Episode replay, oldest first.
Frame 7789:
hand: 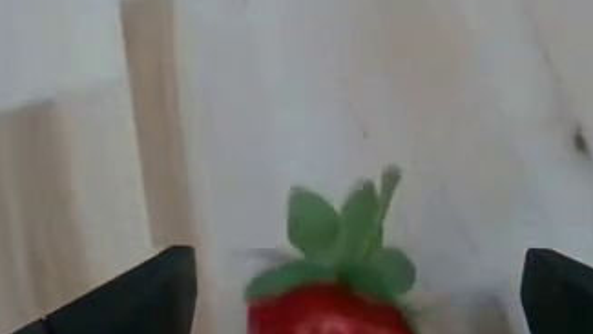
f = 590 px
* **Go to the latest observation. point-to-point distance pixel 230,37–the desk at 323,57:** 26 millimeters
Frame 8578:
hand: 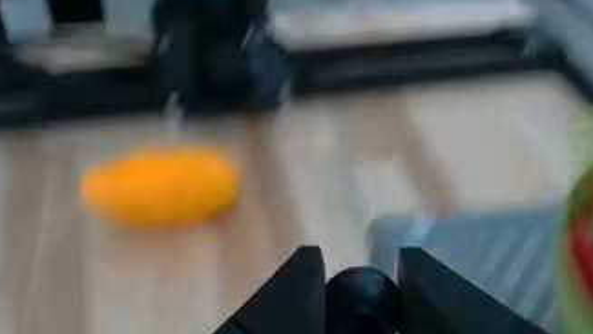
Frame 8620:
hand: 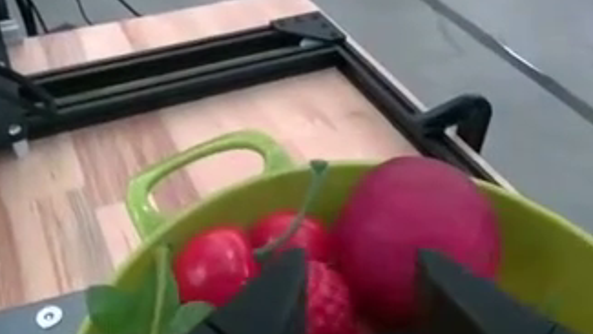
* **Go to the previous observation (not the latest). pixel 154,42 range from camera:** 634 millimeters
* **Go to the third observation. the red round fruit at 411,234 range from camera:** 151 millimeters
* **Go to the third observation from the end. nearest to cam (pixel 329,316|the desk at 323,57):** Pixel 329,316
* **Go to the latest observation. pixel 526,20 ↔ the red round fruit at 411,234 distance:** 2629 millimeters
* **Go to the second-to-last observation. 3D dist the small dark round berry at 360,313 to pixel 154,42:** 577 millimeters
